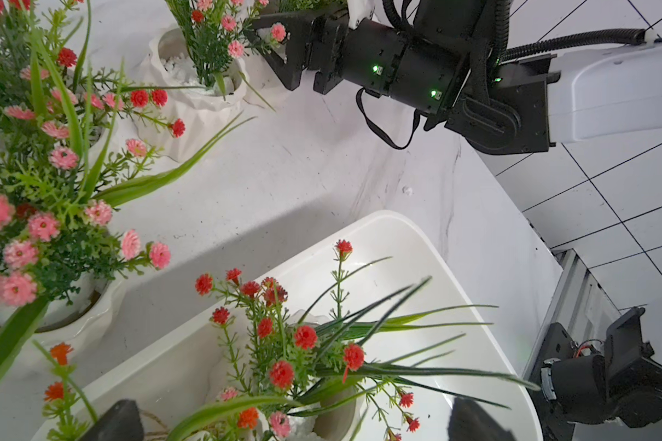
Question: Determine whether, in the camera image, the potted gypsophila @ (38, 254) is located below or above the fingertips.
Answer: above

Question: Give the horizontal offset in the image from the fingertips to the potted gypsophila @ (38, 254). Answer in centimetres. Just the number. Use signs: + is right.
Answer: -8.8

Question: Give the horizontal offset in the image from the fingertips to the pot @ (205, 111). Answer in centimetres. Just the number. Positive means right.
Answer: -6.5

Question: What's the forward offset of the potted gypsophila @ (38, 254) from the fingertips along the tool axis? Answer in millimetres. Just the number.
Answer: 48

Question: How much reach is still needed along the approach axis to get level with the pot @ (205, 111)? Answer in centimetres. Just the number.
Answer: 23.9

